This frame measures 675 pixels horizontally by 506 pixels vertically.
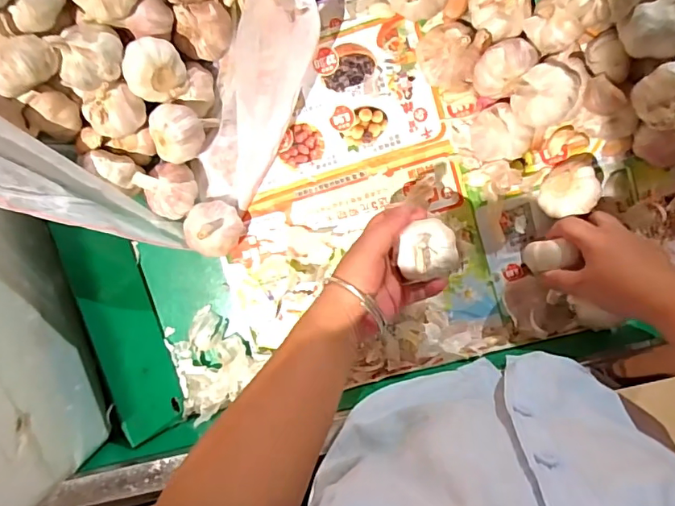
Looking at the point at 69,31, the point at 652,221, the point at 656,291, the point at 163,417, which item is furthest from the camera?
the point at 163,417

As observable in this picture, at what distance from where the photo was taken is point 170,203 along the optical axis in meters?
0.482

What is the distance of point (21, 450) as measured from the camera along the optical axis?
431 millimetres

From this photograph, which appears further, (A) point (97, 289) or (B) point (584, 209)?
(A) point (97, 289)

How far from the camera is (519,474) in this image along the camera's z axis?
0.804 feet

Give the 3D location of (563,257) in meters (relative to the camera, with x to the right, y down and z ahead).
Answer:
(0.200, 0.004, 0.444)

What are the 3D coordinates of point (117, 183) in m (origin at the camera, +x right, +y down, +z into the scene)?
(-0.206, -0.065, 0.469)

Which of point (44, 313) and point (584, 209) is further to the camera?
point (44, 313)

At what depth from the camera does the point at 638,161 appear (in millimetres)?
470

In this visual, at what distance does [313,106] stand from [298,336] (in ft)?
0.791

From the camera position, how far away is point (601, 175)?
0.479 meters

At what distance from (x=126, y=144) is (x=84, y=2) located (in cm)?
12.3

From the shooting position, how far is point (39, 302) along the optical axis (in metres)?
0.496

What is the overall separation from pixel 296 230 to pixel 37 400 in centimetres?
28.6

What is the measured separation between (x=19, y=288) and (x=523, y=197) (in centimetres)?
49.0

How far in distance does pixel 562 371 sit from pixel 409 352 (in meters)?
0.157

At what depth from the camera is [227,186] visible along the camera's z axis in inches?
20.05

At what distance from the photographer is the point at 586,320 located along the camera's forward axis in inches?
17.86

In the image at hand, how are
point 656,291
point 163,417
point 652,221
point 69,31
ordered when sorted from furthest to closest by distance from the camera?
point 163,417 > point 652,221 > point 69,31 > point 656,291

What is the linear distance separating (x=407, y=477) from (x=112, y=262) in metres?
0.381

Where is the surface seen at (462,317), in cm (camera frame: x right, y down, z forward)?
(12.7, 6.5, 50.7)

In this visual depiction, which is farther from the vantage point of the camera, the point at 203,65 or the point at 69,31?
the point at 203,65

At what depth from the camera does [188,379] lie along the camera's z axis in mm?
546
